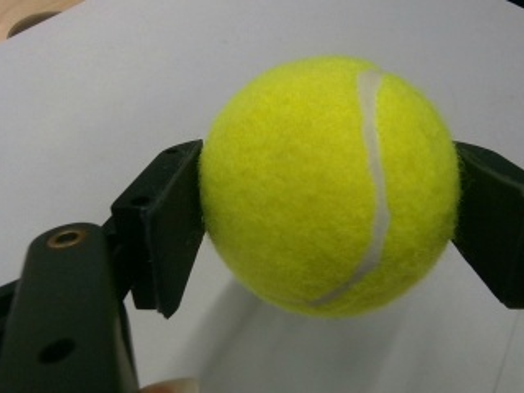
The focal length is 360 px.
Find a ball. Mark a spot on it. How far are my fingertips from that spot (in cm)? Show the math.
Where the fingertips would meet: pixel (316, 181), depth ≈ 10.8 cm
Ball: pixel (328, 184), depth ≈ 6.8 cm
Forward = object depth - fingertip depth = 6.8 - 10.8 = -4.0 cm
Right of the fingertips ≈ 0.0 cm
Down from the fingertips ≈ 0.2 cm
Distance = √(forward² + right² + down²) = √((-4.0)² + 0.0² + 0.2²) = 4.0 cm
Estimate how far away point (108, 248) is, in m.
0.072
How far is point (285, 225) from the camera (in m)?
0.072
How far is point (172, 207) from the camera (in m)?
0.080
